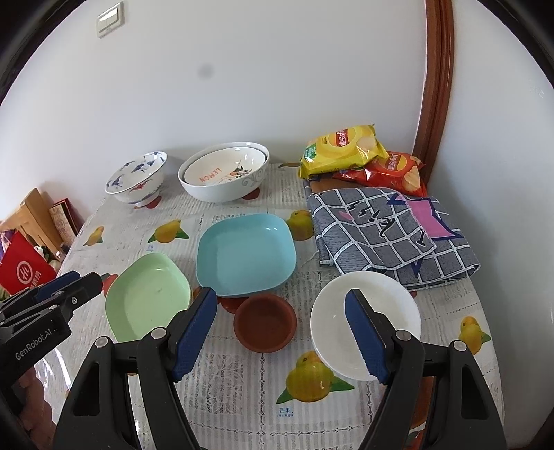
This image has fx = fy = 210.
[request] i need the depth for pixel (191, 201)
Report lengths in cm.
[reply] Roughly 43.4 centimeters from the viewpoint.
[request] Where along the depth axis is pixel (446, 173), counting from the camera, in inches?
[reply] It's about 16.8 inches away.
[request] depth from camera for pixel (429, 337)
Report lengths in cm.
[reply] Depth: 21.2 centimeters.
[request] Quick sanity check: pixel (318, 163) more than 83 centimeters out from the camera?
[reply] Nope.
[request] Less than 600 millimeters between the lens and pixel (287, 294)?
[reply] Yep.
